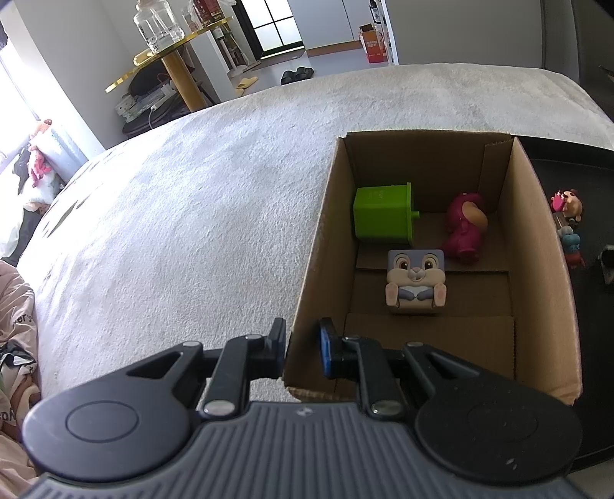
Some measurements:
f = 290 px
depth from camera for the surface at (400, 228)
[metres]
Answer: 0.204 metres
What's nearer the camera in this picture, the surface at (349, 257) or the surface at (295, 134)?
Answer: the surface at (349, 257)
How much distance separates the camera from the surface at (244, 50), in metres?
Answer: 2.422 metres
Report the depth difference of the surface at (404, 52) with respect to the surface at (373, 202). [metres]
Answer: 0.885 metres
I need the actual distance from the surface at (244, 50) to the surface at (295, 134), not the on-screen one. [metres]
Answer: 2.866 metres
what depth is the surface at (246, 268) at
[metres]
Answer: 0.286 metres
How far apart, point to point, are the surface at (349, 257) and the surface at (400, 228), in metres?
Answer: 0.044 metres
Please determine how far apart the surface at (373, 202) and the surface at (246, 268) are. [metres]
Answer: 0.144 metres
